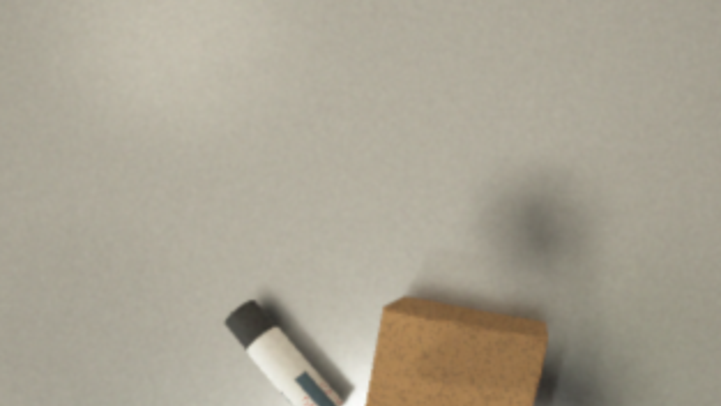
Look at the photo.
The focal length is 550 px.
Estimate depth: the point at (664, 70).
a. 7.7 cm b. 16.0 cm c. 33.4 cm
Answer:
b. 16.0 cm
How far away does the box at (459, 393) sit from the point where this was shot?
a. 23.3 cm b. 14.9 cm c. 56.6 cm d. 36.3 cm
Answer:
b. 14.9 cm
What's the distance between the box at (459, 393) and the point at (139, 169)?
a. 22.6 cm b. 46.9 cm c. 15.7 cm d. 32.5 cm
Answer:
c. 15.7 cm
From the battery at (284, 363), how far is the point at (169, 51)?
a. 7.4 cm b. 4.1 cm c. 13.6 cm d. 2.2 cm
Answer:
c. 13.6 cm
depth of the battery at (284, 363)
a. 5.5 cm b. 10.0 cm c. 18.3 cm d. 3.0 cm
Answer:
c. 18.3 cm
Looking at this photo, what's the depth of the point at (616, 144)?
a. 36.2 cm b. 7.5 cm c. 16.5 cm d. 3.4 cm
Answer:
c. 16.5 cm
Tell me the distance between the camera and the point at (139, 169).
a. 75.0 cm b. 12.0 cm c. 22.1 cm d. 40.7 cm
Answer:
c. 22.1 cm
